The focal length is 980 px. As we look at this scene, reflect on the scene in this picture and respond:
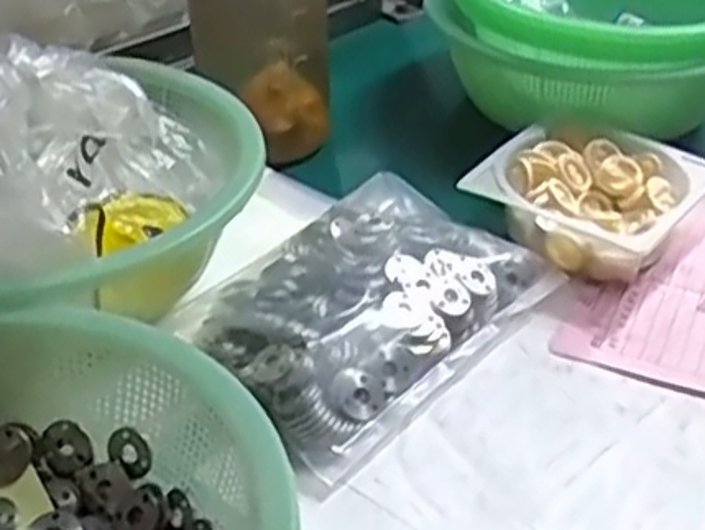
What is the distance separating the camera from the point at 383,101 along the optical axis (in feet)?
2.01

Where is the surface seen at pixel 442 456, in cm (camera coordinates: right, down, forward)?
(3.2, 6.8, 34.6)

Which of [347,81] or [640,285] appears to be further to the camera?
[347,81]

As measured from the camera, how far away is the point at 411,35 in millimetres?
654

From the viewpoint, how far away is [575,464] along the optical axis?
0.34 m

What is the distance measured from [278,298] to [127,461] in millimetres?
99

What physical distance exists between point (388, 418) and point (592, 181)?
170 millimetres

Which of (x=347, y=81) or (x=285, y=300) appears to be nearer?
(x=285, y=300)

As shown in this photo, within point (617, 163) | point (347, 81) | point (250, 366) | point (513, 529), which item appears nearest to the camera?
point (513, 529)

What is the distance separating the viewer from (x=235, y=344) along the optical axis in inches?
14.95

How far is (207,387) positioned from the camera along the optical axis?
0.959 feet

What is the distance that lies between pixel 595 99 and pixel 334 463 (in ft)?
0.79

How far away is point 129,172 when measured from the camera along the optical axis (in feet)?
1.31

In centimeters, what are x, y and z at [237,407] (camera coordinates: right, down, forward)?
(-3.3, 4.1, 28.4)

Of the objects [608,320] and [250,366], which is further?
[608,320]

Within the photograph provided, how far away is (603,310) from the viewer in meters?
0.41

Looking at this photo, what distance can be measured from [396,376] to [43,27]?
322mm

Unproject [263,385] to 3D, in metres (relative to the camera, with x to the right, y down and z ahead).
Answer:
(-0.032, 0.043, 0.353)

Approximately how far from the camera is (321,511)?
1.068 feet

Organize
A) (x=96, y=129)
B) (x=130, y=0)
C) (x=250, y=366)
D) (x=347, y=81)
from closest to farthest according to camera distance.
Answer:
(x=250, y=366) → (x=96, y=129) → (x=130, y=0) → (x=347, y=81)

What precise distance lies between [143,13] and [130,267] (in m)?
0.28

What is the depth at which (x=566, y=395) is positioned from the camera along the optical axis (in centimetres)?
37.0

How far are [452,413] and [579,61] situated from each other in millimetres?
205
